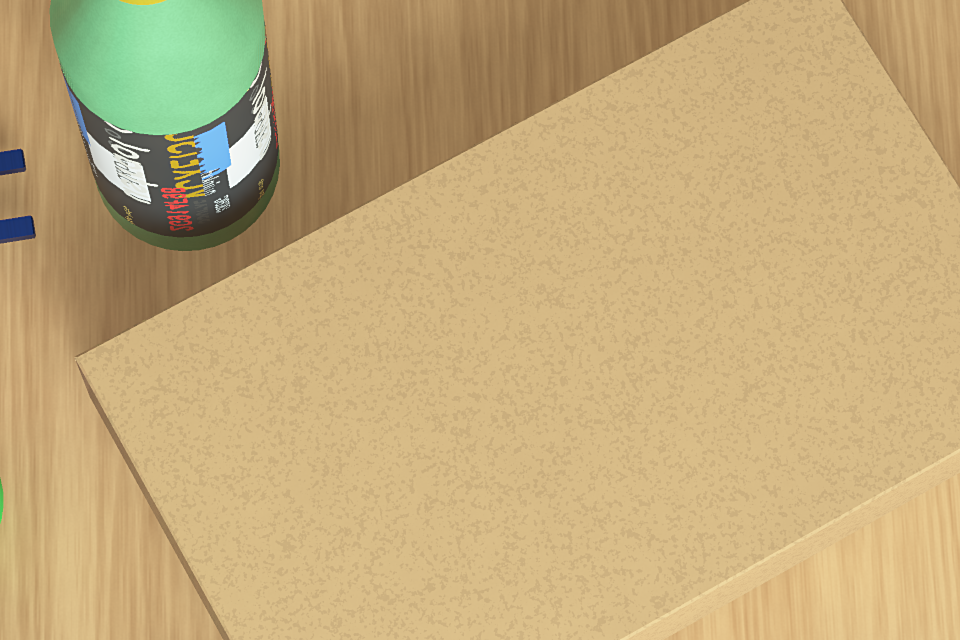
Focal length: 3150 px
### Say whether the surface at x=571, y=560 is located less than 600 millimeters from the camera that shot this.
No.

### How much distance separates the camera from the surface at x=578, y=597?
Looks like 907 millimeters.

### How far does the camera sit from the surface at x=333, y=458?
916 millimeters, roughly.

